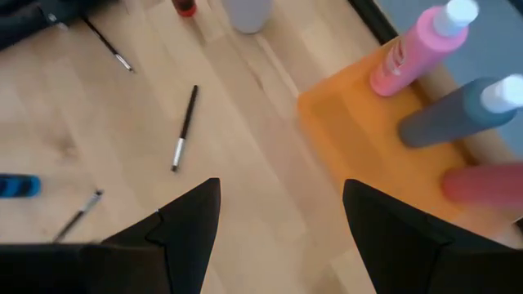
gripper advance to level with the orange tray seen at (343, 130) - 0.274m.
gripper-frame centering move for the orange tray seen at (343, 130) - Right: 0.110m, down: 0.060m.
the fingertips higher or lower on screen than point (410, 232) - Higher.
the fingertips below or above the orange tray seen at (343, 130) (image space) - Below.
